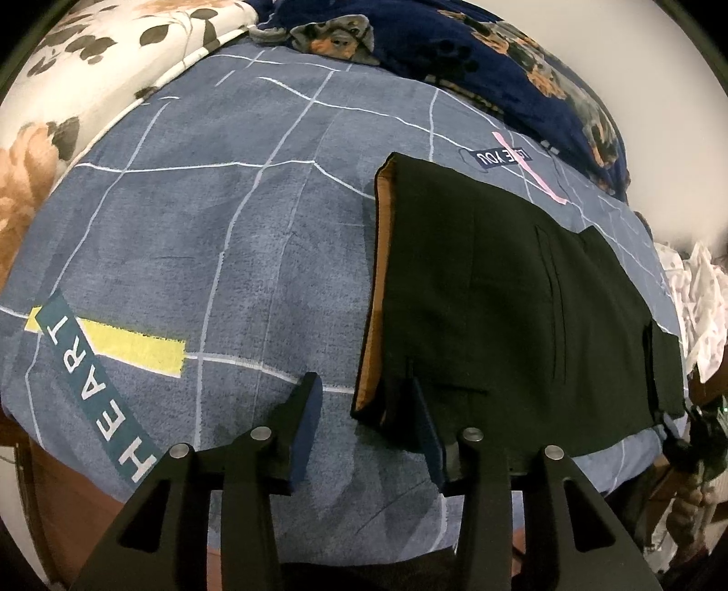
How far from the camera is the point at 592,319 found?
0.558 ft

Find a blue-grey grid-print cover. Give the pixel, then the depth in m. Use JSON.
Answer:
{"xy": [219, 237], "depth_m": 0.132}

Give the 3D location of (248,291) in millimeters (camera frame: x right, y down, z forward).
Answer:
(-55, -8, 124)

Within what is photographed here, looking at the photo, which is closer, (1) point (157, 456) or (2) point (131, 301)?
(1) point (157, 456)

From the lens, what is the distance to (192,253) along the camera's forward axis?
0.415 feet

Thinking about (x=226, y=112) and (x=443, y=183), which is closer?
(x=443, y=183)

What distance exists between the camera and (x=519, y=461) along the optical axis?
65 mm

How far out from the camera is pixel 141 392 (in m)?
0.10

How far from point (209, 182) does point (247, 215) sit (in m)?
0.04

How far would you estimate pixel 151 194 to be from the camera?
0.431 feet

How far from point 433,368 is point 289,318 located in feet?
0.23

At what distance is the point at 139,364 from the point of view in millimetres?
100

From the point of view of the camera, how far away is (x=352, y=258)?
14.7 centimetres

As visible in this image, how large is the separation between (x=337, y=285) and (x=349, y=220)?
0.04 metres

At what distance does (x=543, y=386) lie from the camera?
136 millimetres

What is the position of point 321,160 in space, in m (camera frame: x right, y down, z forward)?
(-0.029, -0.099, 0.169)

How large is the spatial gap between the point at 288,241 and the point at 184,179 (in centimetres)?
9.4
